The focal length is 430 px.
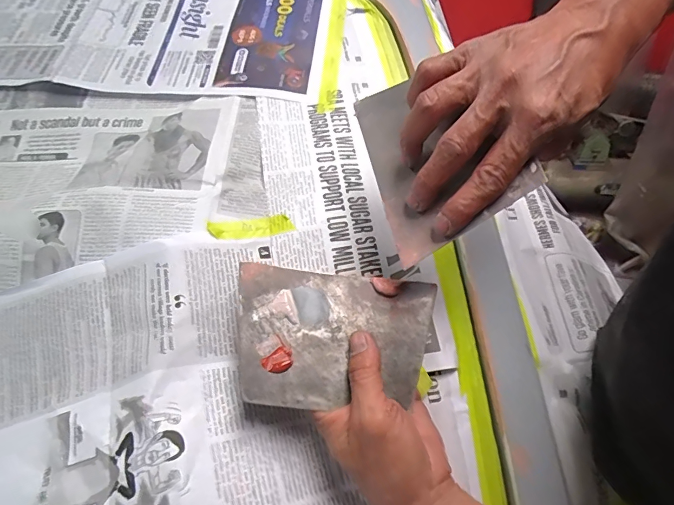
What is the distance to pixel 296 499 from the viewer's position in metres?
0.282

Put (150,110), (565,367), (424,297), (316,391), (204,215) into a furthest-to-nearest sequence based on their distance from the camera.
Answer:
(150,110) > (565,367) > (204,215) > (424,297) > (316,391)

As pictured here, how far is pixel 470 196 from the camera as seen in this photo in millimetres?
256

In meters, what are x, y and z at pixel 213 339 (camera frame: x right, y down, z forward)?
(-0.092, 0.065, 0.317)

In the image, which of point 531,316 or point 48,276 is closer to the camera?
point 48,276

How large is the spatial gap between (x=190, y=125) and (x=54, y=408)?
0.880ft

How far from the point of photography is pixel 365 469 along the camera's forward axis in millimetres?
254

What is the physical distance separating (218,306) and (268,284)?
0.046 metres

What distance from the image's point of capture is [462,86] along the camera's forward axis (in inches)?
10.03

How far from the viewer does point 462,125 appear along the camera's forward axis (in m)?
0.251

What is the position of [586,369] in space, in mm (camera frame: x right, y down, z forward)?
(227, 107, 392)

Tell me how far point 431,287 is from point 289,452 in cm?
15.4

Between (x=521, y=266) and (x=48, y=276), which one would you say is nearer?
(x=48, y=276)

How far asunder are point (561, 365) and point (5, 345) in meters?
0.469

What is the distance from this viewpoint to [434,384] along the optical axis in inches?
13.15

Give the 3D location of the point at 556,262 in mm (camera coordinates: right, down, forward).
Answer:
(220, 10, 430)

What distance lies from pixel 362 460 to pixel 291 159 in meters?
0.261

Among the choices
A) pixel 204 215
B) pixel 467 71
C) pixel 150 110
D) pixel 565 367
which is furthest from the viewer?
pixel 150 110

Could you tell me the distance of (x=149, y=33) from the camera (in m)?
0.498

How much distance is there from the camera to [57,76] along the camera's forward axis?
450 millimetres

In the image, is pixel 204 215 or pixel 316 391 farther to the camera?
pixel 204 215

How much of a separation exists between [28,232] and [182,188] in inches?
4.96

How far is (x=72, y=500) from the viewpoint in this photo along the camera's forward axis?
0.268 m
